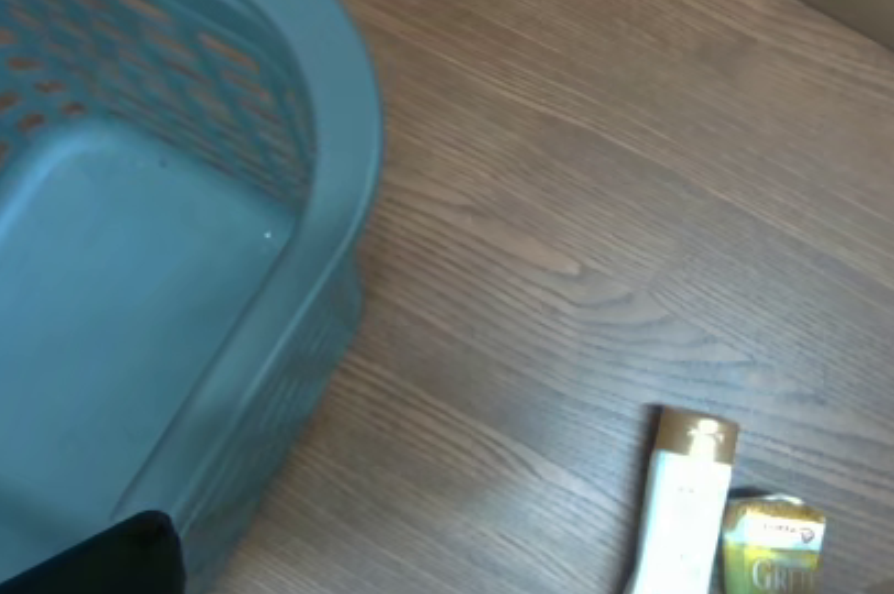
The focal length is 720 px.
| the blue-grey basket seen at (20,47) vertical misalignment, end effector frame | Up by 30 mm. |
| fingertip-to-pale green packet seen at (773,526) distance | 368 mm. |
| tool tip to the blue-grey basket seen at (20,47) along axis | 317 mm. |
